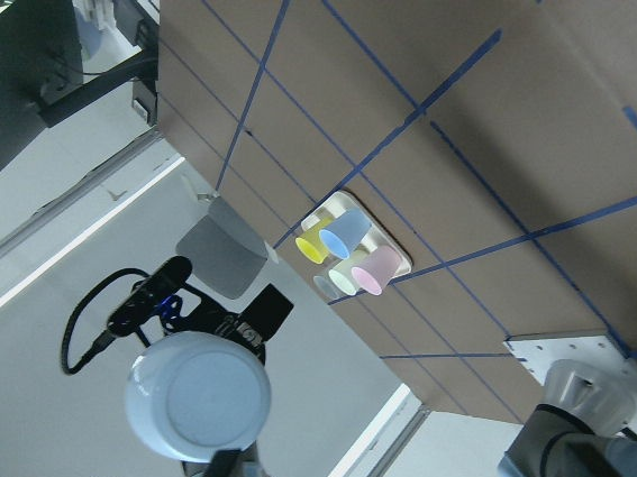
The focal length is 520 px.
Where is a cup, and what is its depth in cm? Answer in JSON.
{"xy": [378, 268], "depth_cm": 102.8}
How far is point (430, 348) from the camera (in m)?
1.315
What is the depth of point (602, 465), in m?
0.129
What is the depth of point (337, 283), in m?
1.183
